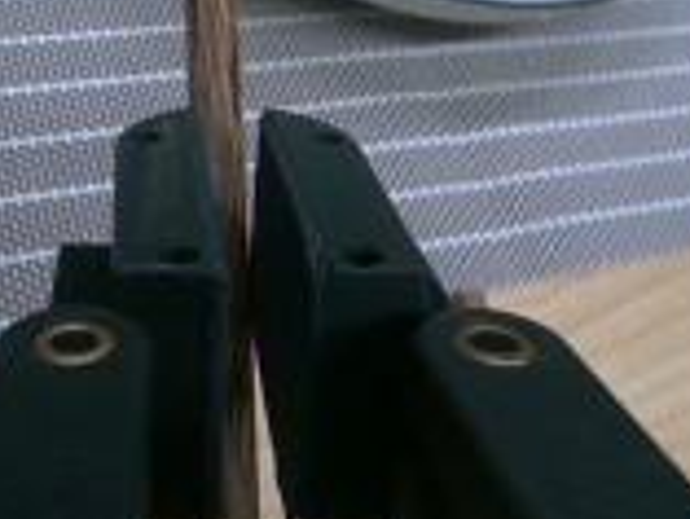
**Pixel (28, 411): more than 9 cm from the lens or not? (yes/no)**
no

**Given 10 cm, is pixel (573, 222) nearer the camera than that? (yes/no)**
no

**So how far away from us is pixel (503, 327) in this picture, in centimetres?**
approximately 8.0 cm

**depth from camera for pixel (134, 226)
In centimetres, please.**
approximately 8.2 cm

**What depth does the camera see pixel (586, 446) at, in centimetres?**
approximately 6.8 cm

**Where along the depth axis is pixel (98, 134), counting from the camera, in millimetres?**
approximately 197 mm

